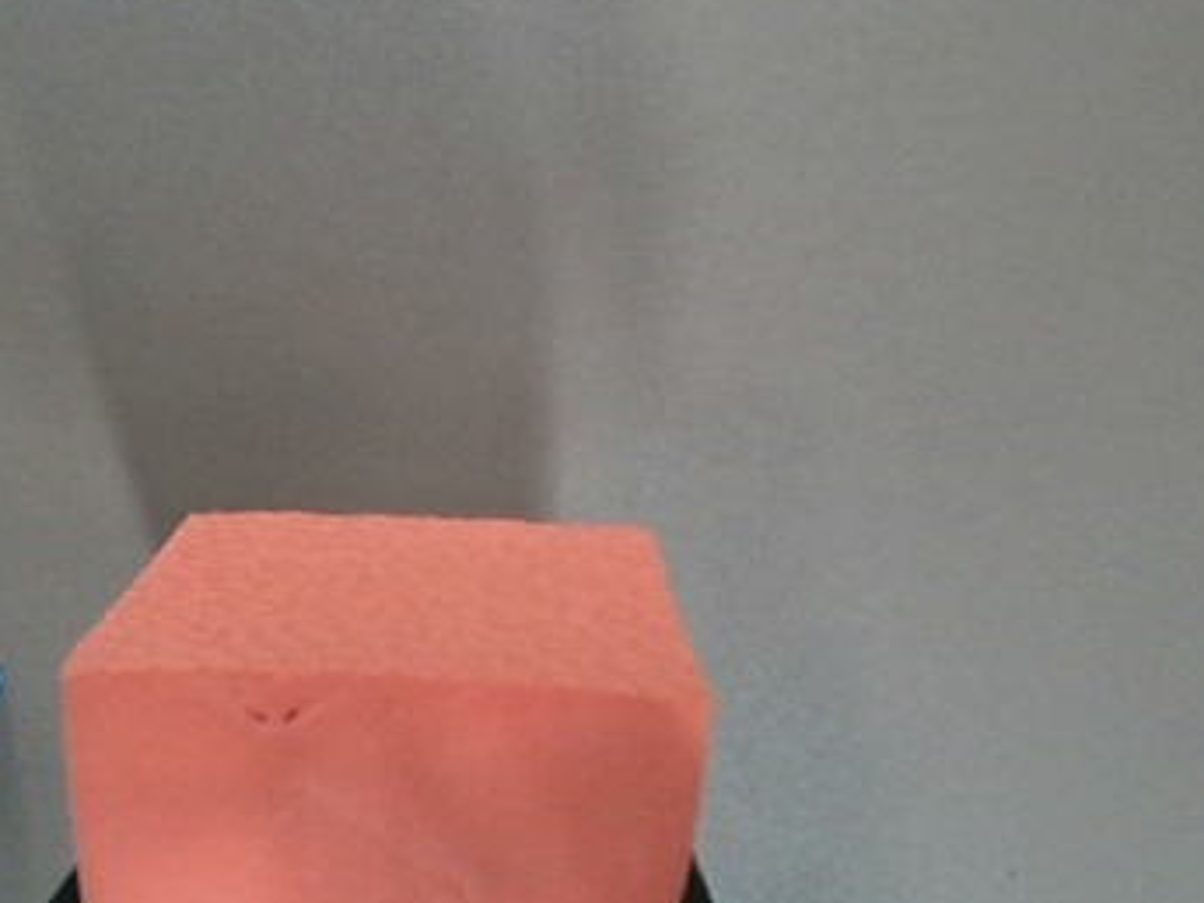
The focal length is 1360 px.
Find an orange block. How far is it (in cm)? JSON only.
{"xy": [386, 754], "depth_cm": 12.1}
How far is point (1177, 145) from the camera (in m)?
0.219
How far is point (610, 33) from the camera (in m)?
0.215
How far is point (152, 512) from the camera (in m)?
0.229
